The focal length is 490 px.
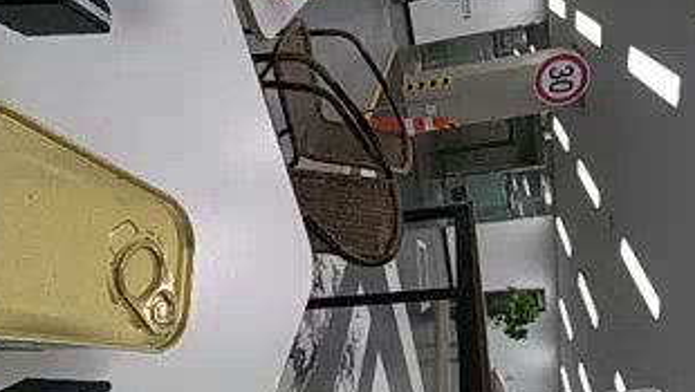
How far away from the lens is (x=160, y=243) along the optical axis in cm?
26.2

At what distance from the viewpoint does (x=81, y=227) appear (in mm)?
221

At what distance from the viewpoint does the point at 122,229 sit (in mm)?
241

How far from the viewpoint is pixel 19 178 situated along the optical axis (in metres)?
0.197

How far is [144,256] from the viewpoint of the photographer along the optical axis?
0.820 ft

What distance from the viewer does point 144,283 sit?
24.7 cm

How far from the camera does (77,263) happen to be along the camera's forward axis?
21.6 centimetres

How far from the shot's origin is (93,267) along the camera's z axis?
0.223 metres
